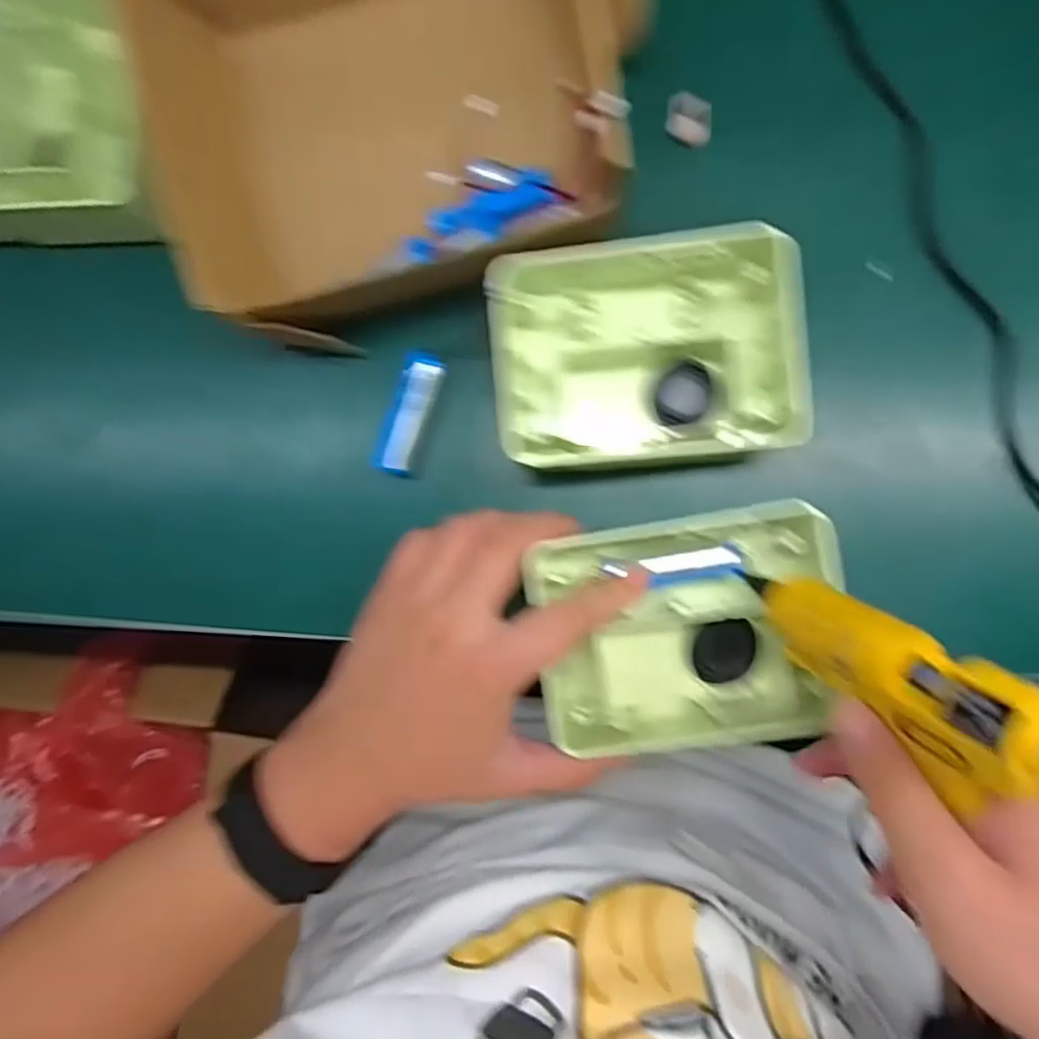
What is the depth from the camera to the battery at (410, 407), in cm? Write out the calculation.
Edge pixels: (429, 355), (388, 474)
Physical size across the view ≈ 6.9 cm
Size in pixels = √((429 − 388)² + (474 − 355)²) = 126 px
Focal length ≈ 680 px
Distance from the camera = focal length × physical size / size in pixels = 680 × 6.9 / 126 = 37.2 cm
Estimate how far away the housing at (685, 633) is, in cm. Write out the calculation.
Edge pixels: (523, 587), (845, 587)
Physical size across the view ≈ 16.2 cm
Size in pixels = 845 − 523 = 322 px
Distance from the camera = focal length × physical size / size in pixels = 680 × 16.2 / 322 = 34.2 cm
